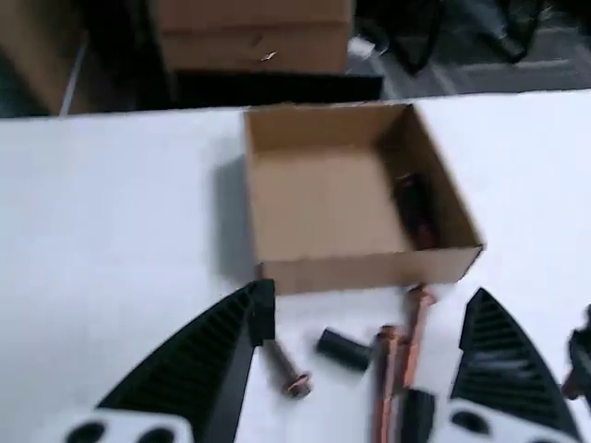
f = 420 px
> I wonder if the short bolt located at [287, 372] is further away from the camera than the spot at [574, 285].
no
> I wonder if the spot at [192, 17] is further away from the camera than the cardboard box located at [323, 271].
yes
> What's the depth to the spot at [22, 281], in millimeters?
The depth is 303 mm.
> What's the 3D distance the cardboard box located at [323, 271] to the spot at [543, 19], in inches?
Close to 100.4 in.
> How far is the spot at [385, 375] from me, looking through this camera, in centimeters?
Its depth is about 26.1 cm.
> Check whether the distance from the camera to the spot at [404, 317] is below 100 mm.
no
